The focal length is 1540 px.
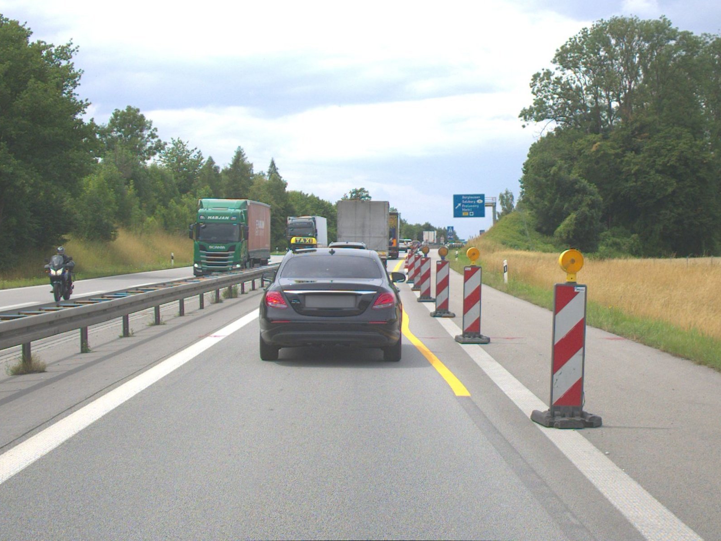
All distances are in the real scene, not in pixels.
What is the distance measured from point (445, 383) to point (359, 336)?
5.29 ft

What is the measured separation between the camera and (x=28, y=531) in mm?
8079

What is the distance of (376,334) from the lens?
18.2 metres

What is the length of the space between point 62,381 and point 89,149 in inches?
2456

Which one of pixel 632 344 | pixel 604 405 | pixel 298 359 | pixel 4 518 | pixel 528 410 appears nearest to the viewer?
pixel 4 518

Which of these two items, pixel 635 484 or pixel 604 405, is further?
pixel 604 405

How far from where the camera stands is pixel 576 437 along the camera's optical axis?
1236 centimetres

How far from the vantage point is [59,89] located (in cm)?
7801

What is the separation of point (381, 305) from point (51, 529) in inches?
401

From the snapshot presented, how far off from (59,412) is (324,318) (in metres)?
4.87

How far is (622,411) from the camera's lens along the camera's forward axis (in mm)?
14345

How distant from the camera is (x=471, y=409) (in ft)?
47.6

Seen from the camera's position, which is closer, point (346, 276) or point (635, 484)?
point (635, 484)

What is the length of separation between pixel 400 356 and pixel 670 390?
12.7 ft

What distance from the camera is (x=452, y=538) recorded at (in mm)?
8089

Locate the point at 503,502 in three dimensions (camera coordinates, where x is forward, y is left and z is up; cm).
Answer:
(925, -85, -138)

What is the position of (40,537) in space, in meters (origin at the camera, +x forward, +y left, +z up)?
(8.01, 1.66, -1.37)

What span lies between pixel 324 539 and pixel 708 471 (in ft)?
11.7

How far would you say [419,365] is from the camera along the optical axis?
1950 centimetres

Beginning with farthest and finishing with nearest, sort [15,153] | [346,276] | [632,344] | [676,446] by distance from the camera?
[15,153] → [632,344] → [346,276] → [676,446]

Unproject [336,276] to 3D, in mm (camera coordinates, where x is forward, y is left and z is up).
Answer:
(18339, 288, -70)

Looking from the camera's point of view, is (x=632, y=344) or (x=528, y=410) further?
(x=632, y=344)

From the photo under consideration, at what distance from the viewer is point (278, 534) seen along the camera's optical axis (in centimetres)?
814
